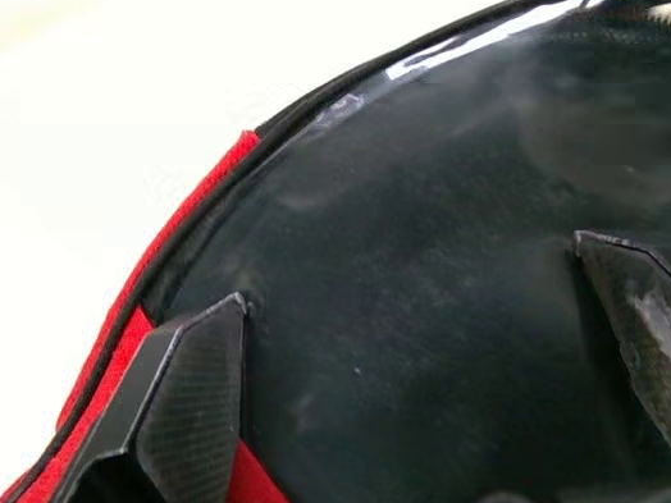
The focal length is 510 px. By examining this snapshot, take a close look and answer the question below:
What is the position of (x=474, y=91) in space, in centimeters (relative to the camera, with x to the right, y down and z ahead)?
(3.2, -3.7, 11.6)

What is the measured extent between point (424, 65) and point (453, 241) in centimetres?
4.5

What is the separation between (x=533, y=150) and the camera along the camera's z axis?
108mm

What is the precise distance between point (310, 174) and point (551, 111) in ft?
0.179

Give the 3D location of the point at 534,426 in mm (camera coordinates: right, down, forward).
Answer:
(34, 30, 84)

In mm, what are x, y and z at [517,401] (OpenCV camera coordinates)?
(32, 26, 87)

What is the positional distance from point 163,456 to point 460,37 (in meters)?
0.109

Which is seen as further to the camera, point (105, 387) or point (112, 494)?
point (105, 387)

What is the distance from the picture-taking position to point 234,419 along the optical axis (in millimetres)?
81

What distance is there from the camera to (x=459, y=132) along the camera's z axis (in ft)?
0.368

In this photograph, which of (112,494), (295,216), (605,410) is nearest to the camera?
(112,494)

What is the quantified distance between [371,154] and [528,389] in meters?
0.058

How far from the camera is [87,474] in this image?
0.181 feet

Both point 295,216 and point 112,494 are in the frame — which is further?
point 295,216

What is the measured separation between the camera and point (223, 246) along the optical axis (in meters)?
0.106

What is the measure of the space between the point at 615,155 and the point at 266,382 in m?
0.084

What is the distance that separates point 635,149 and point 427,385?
6.6cm

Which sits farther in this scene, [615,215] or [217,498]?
[615,215]

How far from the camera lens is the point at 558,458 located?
0.266ft

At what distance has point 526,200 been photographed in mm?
103

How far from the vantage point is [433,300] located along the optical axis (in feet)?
0.319

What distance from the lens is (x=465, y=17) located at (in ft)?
0.452

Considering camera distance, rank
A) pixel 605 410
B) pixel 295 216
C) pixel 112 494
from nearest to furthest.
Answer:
pixel 112 494
pixel 605 410
pixel 295 216
